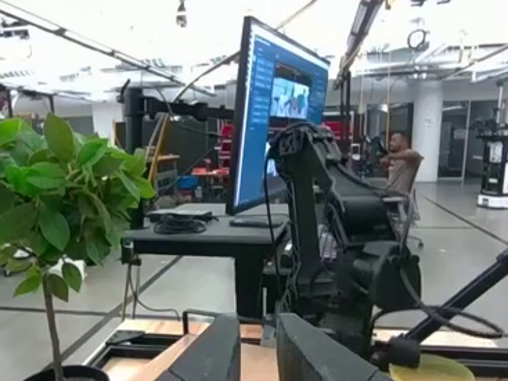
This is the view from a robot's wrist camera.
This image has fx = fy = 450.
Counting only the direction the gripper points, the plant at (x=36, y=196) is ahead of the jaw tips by 11.7 in.
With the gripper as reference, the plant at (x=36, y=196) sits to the left.
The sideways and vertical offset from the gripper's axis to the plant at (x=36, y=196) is 6.9 in left and 1.3 in down.
